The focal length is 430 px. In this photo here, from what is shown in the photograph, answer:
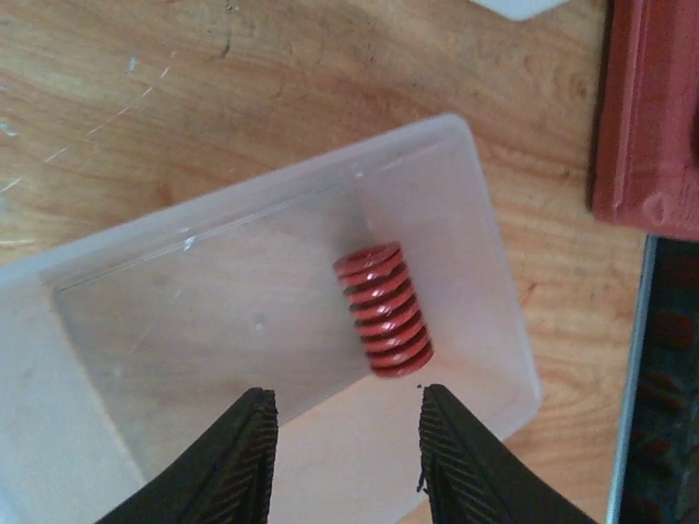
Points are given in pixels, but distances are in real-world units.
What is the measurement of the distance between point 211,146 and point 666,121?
233 millimetres

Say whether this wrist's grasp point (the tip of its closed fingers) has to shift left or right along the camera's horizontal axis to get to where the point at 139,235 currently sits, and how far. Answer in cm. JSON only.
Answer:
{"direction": "left", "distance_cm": 4.7}

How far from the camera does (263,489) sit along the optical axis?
84 mm

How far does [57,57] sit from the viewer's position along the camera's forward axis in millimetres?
143

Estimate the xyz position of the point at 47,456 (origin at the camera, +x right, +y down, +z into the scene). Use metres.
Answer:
(-0.106, 0.070, 0.149)

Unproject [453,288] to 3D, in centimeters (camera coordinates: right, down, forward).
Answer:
(4.2, 1.1, 16.6)

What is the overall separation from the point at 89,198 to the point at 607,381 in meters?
0.32

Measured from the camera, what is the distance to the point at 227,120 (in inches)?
6.63

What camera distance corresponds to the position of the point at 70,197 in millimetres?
147

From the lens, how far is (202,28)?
16.3cm

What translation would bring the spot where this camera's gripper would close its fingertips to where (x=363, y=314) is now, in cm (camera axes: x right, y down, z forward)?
(0.6, -1.1, 7.6)

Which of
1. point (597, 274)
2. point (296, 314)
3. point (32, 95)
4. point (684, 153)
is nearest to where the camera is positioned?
point (32, 95)

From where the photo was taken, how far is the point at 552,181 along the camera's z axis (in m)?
0.25

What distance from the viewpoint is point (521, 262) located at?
0.24m

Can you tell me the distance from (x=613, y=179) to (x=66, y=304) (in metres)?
0.28

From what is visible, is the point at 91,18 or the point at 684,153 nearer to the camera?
the point at 91,18

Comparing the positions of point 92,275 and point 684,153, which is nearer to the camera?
point 92,275

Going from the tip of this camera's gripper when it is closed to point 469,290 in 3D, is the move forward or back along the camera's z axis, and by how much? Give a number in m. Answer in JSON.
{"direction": "forward", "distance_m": 0.063}

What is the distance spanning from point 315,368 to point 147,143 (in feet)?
0.38

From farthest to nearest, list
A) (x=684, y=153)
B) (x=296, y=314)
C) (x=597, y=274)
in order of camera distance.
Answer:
(x=597, y=274), (x=684, y=153), (x=296, y=314)

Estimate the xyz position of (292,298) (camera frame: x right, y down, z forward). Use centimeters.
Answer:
(-2.3, 1.7, 18.3)

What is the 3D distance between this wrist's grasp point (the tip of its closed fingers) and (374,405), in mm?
116

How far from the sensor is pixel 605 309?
0.28 m

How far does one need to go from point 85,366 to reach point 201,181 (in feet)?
0.26

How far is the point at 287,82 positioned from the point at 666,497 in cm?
38.1

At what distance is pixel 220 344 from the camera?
0.17 m

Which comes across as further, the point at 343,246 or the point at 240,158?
the point at 343,246
